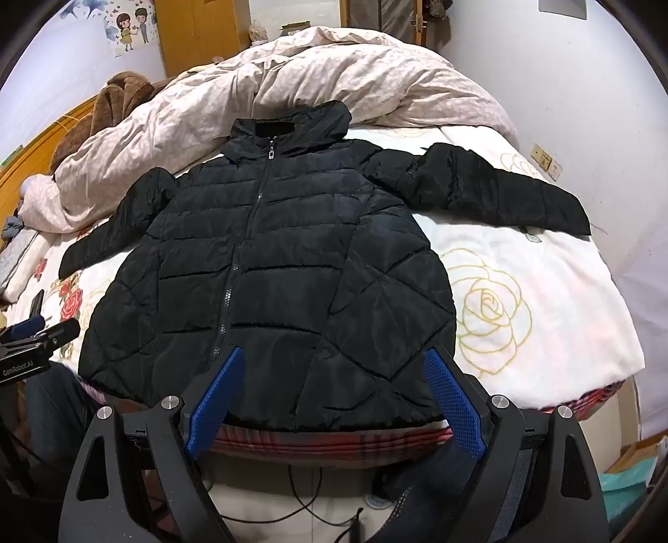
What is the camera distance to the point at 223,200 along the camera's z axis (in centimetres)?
41.4

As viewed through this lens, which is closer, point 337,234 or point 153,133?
point 337,234

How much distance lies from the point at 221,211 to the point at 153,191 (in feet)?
0.640

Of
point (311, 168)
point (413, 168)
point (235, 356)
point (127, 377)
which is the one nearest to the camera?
point (235, 356)

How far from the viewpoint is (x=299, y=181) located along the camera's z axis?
42.5 centimetres

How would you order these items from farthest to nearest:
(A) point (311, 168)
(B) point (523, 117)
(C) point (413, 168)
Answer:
(B) point (523, 117) → (A) point (311, 168) → (C) point (413, 168)

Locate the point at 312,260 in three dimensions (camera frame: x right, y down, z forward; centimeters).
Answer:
(-2.5, -2.6, 31.1)

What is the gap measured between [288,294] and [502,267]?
295 mm

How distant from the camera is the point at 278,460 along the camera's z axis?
0.271m

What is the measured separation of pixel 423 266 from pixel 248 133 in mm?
500

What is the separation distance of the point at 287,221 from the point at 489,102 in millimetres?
719

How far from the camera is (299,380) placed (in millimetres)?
235

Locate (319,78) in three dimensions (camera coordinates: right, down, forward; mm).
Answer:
(-36, -537, 526)

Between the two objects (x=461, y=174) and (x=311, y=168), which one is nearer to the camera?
(x=461, y=174)

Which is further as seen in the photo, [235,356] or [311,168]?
[311,168]

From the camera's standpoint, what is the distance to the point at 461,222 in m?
0.370

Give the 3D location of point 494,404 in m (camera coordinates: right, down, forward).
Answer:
(0.055, 0.042, 0.067)

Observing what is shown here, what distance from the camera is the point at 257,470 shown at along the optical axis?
1.597ft

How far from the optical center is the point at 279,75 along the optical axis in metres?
0.532

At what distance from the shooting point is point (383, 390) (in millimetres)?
213

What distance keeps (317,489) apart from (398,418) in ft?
1.533

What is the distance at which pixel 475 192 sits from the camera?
0.350 metres

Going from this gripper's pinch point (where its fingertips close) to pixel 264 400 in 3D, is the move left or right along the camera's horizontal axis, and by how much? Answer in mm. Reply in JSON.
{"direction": "left", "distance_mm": 67}

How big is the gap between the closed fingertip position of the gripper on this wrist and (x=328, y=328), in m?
0.140

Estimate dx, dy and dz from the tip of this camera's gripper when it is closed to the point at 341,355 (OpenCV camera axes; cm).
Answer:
(0.7, 3.7, 11.8)

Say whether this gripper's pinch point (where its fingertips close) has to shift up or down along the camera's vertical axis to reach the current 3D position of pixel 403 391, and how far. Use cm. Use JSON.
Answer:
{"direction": "down", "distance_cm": 6.0}

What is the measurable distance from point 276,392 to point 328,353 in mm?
65
